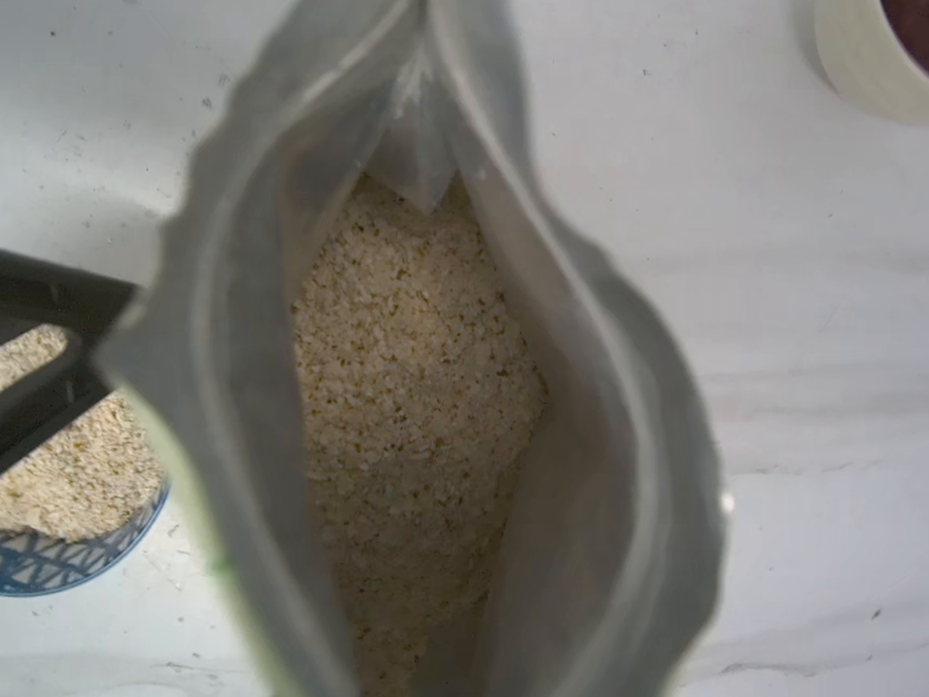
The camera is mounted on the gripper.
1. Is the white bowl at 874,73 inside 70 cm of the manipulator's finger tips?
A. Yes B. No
A.
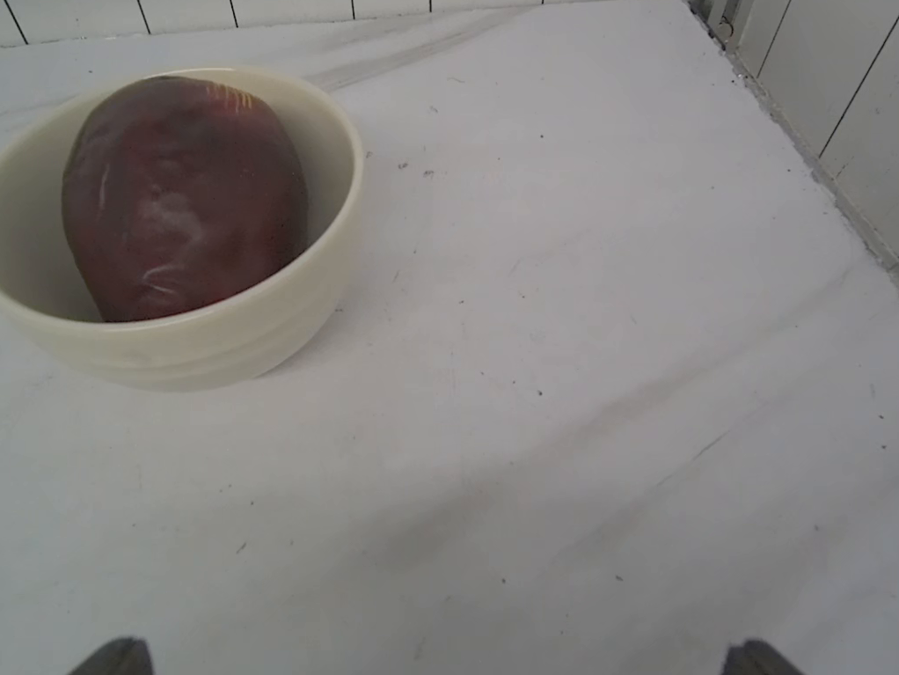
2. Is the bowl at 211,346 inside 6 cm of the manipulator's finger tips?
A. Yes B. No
B.
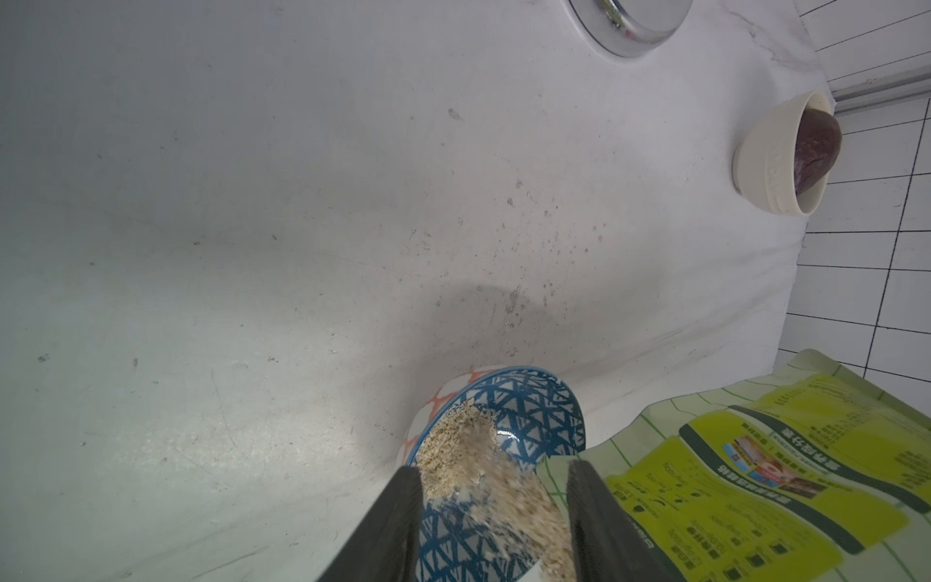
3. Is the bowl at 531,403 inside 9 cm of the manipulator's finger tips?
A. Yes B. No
B.
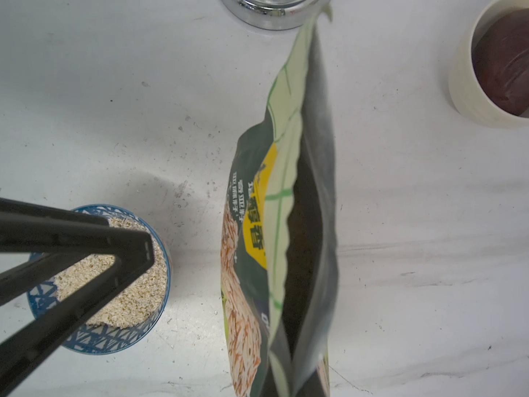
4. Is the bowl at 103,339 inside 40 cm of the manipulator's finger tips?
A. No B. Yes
B.
